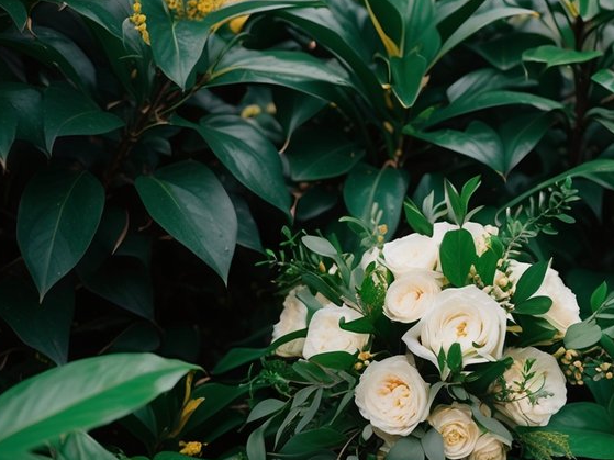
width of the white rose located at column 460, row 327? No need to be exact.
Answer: 9cm
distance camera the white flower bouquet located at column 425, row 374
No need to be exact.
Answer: 91cm
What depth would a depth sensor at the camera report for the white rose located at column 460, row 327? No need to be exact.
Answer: 87cm
